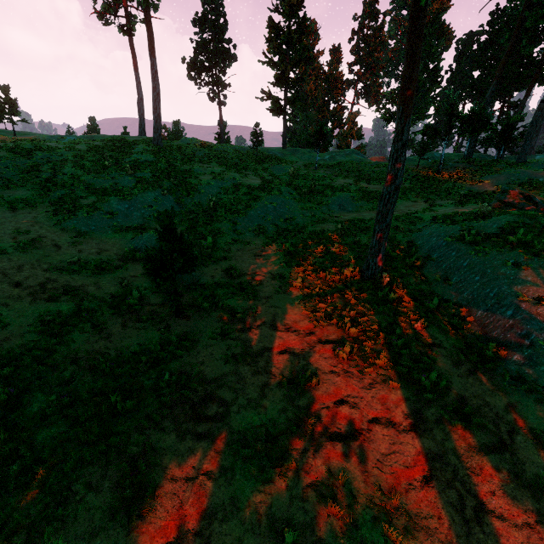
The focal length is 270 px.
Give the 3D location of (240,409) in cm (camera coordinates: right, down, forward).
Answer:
(-75, 322, 639)

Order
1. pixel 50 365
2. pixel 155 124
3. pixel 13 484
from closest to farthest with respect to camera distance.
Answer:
pixel 13 484, pixel 50 365, pixel 155 124

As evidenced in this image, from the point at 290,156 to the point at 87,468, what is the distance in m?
40.3

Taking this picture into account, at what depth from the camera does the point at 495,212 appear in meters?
13.5

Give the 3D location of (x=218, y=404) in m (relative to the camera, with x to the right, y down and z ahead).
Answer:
(-1.26, 3.13, 6.45)

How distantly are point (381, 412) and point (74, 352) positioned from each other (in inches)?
322

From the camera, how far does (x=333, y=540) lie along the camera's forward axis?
4406 millimetres

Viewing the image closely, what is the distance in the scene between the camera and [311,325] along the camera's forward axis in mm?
9258

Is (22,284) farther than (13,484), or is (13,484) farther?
(22,284)

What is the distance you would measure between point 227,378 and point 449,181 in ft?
89.6

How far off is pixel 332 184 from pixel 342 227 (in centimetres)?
798

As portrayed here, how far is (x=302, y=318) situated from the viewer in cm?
958

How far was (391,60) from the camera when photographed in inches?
2334

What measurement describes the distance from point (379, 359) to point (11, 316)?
430 inches

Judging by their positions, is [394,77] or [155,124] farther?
[394,77]

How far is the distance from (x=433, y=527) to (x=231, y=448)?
376 centimetres

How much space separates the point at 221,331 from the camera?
862 cm

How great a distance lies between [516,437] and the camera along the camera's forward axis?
5.95 m

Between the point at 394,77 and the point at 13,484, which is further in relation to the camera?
the point at 394,77

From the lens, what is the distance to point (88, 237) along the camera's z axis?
1367cm

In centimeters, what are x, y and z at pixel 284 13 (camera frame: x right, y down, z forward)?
(157, -3298, 3466)

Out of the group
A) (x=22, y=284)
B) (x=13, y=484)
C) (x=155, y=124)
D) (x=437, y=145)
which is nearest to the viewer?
(x=13, y=484)

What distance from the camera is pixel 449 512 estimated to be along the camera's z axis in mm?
4793
